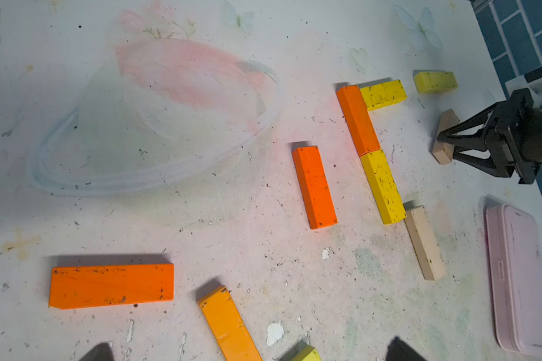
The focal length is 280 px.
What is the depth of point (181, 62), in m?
0.297
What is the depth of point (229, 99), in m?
0.310
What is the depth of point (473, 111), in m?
0.510
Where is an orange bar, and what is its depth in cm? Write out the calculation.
Pixel: (217, 306)
Endpoints: (220, 348), (249, 334)
Apparent span = sqrt((249 - 220)^2 + (348 - 334)^2) = 32 px
True span: about 2.7 cm
Depth = focal length * true span / apparent span = 280 * 2.7 / 32 = 23.6 cm
